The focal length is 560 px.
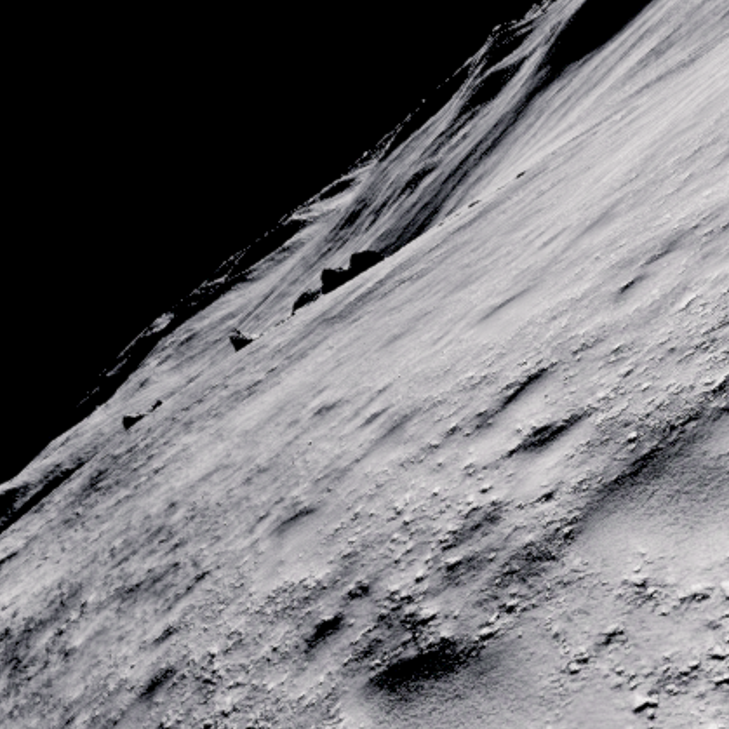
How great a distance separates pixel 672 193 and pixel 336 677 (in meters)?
6.26

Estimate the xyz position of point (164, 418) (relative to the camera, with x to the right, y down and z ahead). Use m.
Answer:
(-14.45, 3.98, 39.26)

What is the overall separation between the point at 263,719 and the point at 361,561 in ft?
4.66

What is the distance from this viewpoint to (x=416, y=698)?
299cm

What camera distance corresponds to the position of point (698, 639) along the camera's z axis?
82.9 inches

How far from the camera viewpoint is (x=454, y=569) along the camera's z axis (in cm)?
372

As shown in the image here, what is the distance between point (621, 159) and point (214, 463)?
12.0 m

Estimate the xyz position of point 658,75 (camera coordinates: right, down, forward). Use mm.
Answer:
(29283, -28676, 59120)

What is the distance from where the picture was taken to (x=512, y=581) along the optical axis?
3.17m

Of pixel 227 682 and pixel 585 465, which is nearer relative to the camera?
pixel 585 465

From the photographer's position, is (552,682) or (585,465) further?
(585,465)

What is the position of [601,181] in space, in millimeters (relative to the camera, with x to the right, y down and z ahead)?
(4110, -3154, 10156)

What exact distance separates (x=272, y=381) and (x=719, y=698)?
761 inches

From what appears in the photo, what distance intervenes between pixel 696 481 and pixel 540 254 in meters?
6.76

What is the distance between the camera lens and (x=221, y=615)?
6201mm

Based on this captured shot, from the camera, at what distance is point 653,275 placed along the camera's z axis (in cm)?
519

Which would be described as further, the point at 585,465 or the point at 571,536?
the point at 585,465

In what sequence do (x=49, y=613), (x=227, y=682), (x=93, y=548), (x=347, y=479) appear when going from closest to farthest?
(x=227, y=682), (x=347, y=479), (x=49, y=613), (x=93, y=548)

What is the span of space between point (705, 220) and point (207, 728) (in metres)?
6.30

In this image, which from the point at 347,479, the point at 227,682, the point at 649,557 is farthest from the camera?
the point at 347,479

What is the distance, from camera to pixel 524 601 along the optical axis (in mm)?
2975

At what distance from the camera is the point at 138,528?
15.9 m

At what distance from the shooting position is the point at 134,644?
7.85 metres
